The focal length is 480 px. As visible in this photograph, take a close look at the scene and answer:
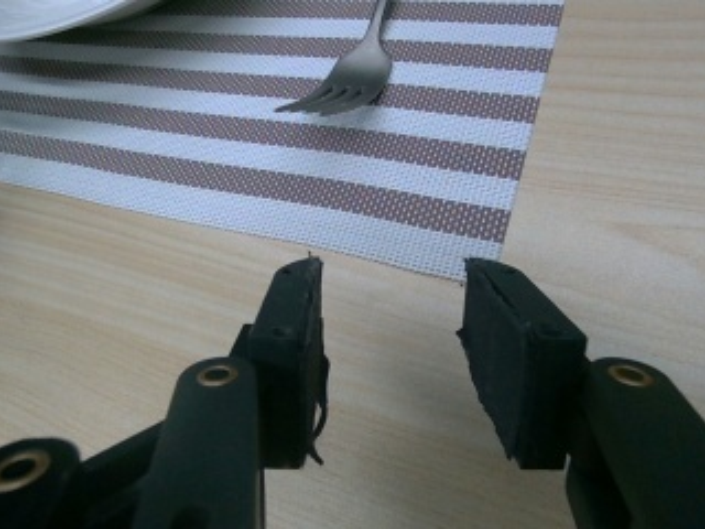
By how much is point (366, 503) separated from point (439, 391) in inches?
1.34

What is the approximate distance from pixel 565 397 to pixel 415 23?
168 mm

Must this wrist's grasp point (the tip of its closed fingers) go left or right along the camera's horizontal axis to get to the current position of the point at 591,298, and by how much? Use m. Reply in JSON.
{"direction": "right", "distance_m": 0.057}

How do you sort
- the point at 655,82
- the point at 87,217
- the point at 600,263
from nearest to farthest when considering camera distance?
the point at 600,263 < the point at 655,82 < the point at 87,217

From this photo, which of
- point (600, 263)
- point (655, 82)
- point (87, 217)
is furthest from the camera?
point (87, 217)

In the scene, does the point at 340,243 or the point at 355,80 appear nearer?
the point at 340,243

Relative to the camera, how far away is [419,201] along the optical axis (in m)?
0.15

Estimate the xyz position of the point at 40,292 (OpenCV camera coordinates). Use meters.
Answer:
(-0.115, 0.010, 0.176)

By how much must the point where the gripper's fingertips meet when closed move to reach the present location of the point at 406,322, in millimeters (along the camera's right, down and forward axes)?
(7, 11, 27)

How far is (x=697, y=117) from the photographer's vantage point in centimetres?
14.6

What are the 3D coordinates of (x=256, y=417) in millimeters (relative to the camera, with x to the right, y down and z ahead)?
(-12, 19, 61)

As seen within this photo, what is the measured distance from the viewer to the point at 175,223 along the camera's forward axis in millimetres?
175

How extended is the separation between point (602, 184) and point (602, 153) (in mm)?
11

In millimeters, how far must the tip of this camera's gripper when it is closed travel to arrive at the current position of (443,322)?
32

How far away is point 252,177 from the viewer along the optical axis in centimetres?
17.5

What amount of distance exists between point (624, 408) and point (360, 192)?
115 millimetres

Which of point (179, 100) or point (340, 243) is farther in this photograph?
point (179, 100)

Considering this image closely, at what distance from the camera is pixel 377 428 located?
0.13 meters

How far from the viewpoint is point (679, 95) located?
15.0cm

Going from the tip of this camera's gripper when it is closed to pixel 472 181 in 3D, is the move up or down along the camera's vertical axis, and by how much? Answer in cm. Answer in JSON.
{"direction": "up", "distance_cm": 3.3}

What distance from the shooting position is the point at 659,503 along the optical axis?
0.147 ft

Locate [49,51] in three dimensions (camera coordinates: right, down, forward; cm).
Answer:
(-15.5, -10.9, 24.2)

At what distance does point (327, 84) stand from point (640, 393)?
15.3 cm

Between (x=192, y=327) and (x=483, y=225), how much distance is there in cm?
9.8

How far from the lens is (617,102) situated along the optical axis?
0.15m

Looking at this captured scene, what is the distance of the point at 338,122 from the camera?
17.7cm

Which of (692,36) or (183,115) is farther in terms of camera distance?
(183,115)
